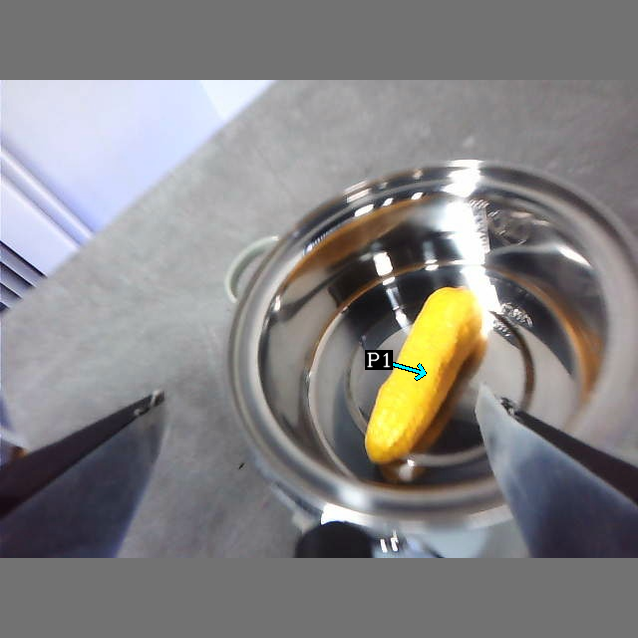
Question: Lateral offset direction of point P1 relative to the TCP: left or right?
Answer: right

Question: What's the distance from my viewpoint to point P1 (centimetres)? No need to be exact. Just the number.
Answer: 28

